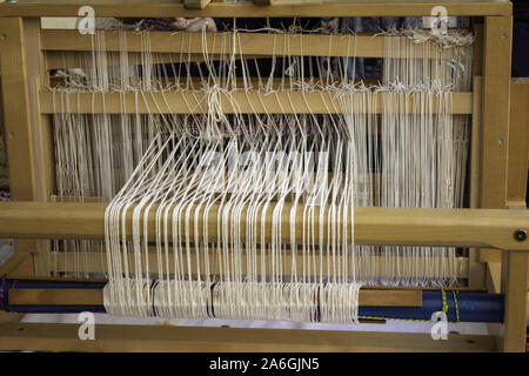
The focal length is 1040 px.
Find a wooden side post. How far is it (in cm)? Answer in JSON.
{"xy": [496, 116], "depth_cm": 175.6}
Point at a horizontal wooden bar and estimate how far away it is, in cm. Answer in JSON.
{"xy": [227, 105], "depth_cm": 181.2}
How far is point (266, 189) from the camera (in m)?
1.68
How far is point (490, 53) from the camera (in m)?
1.74
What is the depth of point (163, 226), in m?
1.56
